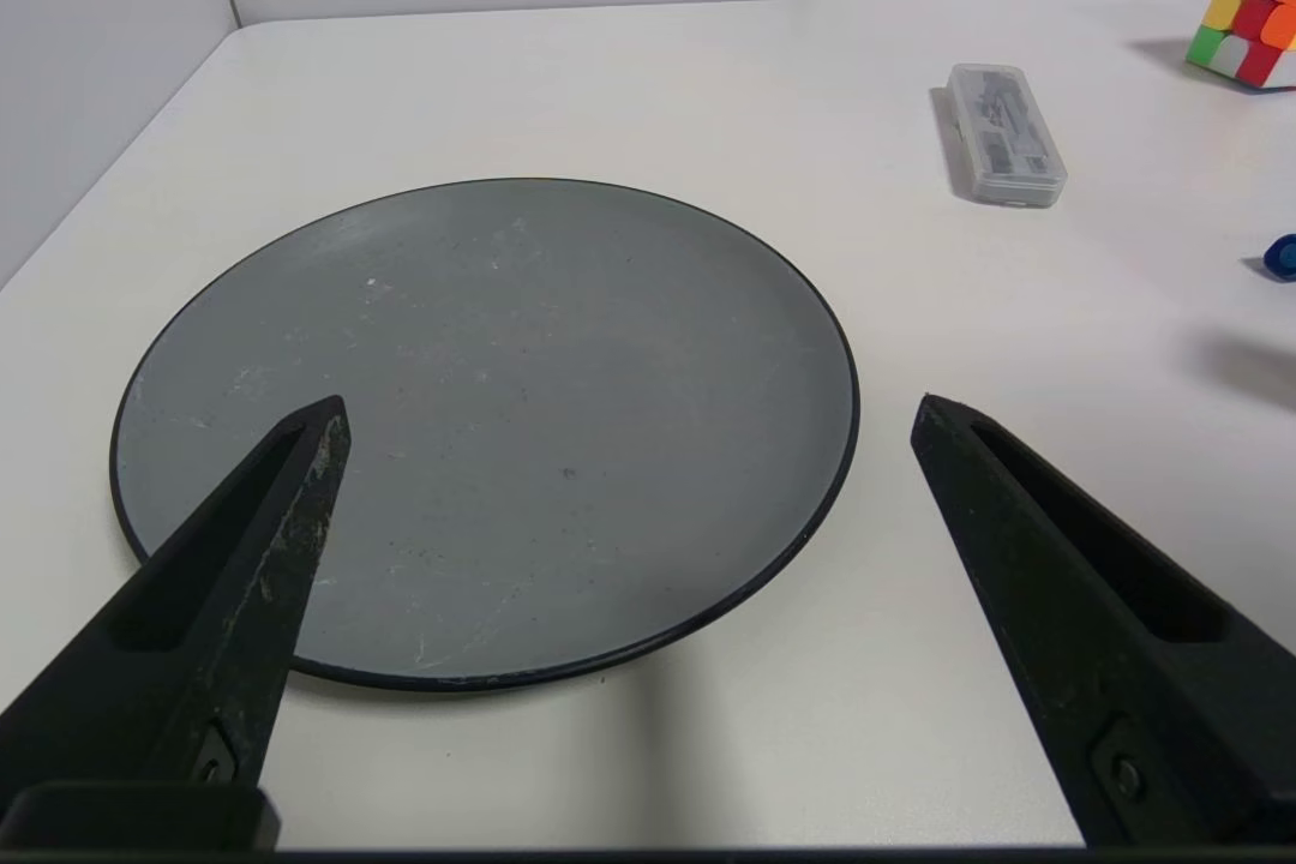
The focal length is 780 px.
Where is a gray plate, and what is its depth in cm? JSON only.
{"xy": [581, 355], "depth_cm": 26.5}
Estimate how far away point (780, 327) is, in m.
0.258
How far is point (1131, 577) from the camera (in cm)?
8.2
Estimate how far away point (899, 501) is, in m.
0.226
